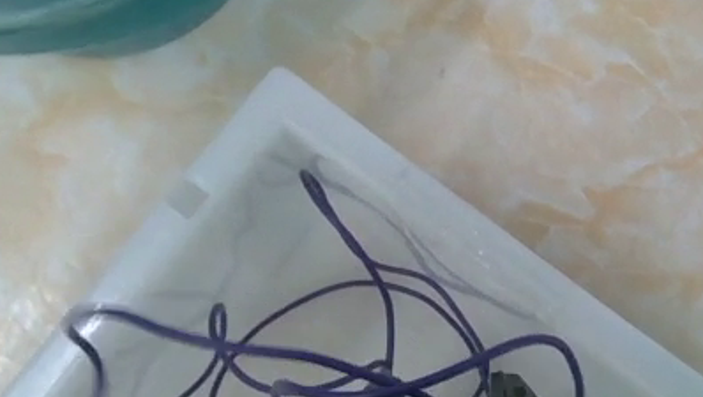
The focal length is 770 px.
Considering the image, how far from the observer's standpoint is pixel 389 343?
0.747 feet

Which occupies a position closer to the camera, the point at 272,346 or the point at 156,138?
the point at 272,346

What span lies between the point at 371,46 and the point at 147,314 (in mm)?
125

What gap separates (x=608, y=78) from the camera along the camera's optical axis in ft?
0.810

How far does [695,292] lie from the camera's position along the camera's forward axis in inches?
8.99

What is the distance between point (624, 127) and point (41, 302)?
0.190 m

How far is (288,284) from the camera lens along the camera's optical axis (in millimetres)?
235

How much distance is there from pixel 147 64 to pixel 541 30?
0.127 metres

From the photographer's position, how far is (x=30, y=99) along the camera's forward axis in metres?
0.261

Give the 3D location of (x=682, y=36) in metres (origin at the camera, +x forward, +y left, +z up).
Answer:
(0.248, -0.111, 0.055)

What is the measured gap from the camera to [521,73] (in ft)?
0.820

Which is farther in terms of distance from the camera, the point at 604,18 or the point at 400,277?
the point at 604,18

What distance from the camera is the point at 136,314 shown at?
165 mm

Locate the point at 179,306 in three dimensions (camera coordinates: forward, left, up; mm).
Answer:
(182, 39, -25)

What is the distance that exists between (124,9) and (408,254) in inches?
4.02

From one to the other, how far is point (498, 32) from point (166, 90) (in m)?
0.108

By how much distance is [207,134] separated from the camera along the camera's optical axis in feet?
0.831

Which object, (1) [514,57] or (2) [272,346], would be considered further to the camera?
(1) [514,57]

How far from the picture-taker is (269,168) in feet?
0.562

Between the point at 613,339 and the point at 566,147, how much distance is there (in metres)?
0.102

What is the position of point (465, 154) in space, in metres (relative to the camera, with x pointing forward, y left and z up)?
(0.245, -0.037, 0.014)
